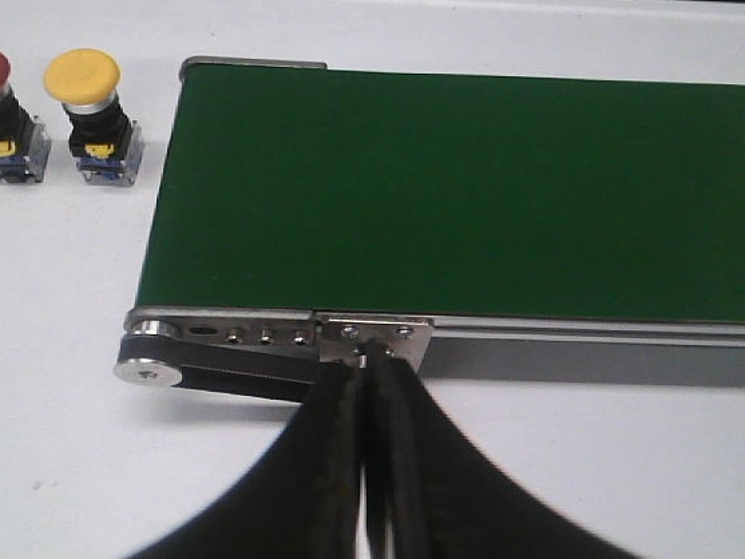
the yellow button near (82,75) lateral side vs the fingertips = left
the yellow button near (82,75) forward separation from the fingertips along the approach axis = 26.0 centimeters
